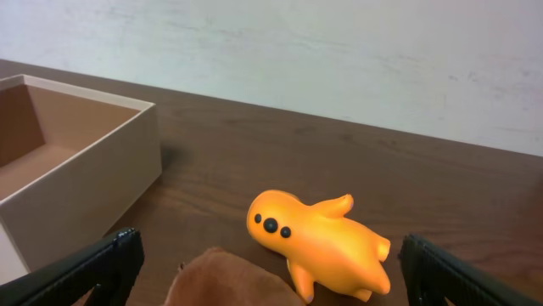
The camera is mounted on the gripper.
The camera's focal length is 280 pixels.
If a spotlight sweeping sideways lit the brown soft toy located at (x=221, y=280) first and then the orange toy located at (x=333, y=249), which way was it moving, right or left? Right
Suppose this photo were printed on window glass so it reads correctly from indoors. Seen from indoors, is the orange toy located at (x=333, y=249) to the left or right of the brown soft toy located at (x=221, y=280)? Right
